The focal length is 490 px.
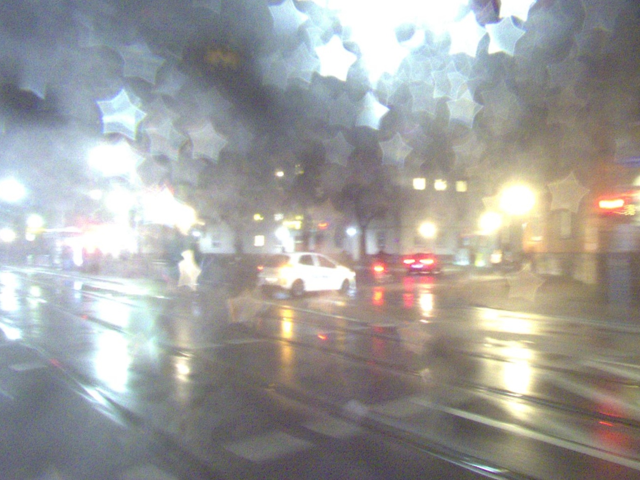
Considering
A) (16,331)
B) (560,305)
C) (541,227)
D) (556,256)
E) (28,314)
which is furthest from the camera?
(541,227)

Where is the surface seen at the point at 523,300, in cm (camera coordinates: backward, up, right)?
(-1480, -182, 629)

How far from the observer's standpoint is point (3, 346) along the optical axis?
7818 mm

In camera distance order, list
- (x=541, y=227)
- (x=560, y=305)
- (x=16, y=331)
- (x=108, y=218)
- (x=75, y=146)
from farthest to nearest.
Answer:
(x=108, y=218), (x=541, y=227), (x=75, y=146), (x=560, y=305), (x=16, y=331)

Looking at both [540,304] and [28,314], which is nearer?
[28,314]

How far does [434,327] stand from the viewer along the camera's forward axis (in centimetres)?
945

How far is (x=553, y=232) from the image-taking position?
29330 millimetres

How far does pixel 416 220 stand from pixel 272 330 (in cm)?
3988

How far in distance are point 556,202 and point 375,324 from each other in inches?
925

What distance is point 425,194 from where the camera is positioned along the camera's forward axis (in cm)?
5379

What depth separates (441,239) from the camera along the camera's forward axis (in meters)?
54.5

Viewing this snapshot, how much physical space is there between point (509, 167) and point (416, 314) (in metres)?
14.8

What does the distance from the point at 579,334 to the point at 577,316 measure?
3.17 meters

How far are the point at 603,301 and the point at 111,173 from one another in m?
67.7

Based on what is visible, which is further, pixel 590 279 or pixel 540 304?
pixel 590 279

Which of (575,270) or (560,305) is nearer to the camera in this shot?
(560,305)

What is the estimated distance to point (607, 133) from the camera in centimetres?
1889

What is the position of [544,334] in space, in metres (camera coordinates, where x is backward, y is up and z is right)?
(-8.61, -1.65, 4.07)

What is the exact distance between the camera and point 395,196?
54.1 m

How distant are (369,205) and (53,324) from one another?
159 ft

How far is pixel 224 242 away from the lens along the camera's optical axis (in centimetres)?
6825

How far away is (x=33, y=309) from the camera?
12.8 metres

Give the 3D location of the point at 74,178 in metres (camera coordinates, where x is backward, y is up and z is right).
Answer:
(-67.29, 7.77, -32.00)
